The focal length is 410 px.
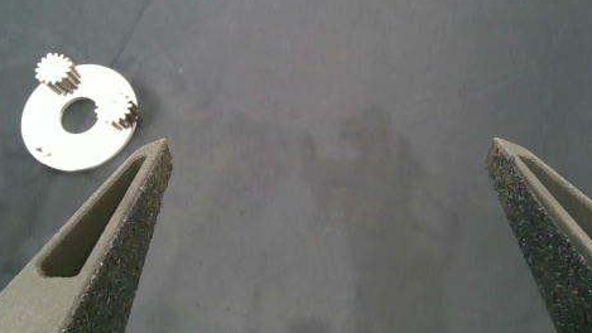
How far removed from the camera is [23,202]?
0.47 meters

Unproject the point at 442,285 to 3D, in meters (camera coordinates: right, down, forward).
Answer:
(0.155, 0.127, 0.434)

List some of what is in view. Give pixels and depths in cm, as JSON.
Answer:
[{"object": "disc", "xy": [58, 145], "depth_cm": 48.1}]

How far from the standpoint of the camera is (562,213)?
91 mm

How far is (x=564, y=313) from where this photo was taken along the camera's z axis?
8.8 cm

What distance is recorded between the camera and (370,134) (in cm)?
48.9

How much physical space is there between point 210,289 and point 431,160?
0.29 m

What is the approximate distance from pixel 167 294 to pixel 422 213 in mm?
292

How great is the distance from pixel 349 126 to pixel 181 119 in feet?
0.67

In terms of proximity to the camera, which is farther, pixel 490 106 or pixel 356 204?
pixel 490 106

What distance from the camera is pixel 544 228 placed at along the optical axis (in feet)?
0.31

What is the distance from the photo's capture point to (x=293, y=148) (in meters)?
0.48

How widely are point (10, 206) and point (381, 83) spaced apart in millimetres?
462

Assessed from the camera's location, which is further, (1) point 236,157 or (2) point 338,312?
(1) point 236,157

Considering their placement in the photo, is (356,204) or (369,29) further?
(369,29)

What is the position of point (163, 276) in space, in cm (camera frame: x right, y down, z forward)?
(-14.3, 12.0, 43.9)

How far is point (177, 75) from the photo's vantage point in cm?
51.7

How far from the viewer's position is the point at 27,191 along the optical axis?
0.47 m
